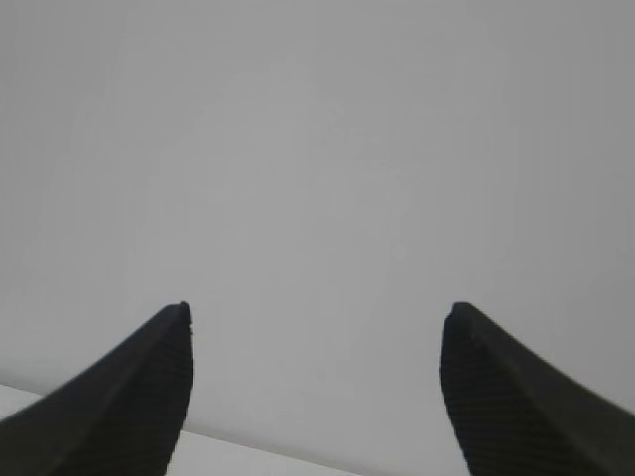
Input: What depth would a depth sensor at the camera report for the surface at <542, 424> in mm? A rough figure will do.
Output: 73 mm
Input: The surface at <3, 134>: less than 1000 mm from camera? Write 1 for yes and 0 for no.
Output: 1
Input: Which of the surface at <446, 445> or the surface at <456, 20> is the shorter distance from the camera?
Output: the surface at <456, 20>
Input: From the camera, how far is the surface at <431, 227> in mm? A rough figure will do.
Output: 605 mm
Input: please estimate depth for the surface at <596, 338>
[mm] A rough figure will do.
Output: 581 mm
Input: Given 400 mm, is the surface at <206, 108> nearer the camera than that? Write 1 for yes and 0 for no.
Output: 0
